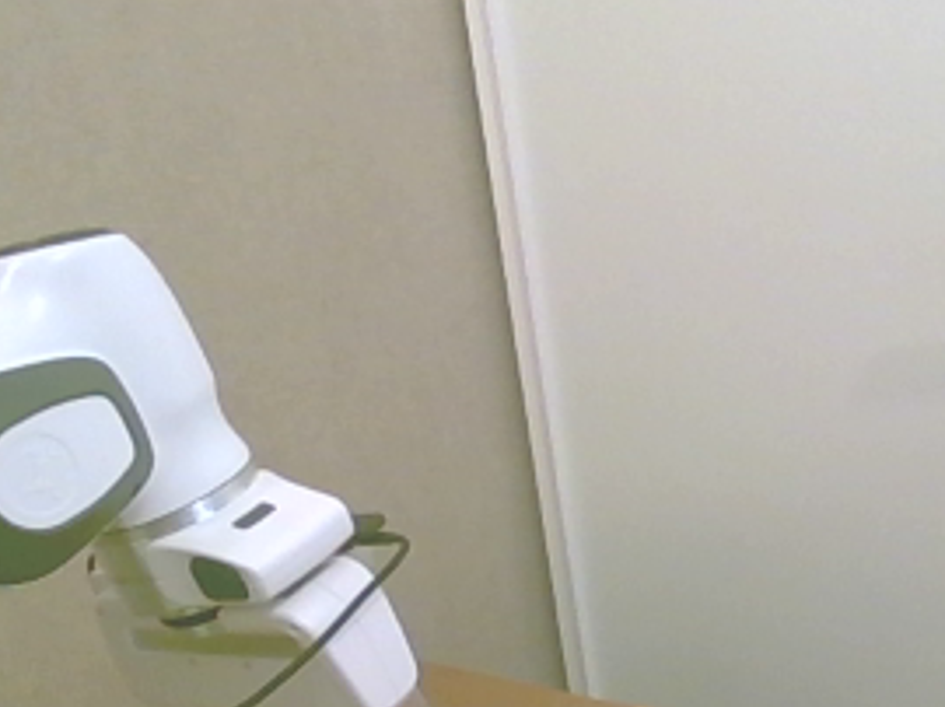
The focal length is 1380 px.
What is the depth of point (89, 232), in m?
0.61
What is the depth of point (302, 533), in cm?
63.2
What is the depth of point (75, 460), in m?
0.57
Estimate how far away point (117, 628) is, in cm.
73.9
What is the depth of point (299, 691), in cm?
66.9
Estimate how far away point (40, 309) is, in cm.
59.0
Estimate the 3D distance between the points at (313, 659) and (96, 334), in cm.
17.6
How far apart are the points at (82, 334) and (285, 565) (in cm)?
13.3
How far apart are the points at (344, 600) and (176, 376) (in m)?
0.13
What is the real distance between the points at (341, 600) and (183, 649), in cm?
12.6
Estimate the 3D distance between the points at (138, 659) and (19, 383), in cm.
22.7
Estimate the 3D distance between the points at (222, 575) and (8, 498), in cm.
10.6
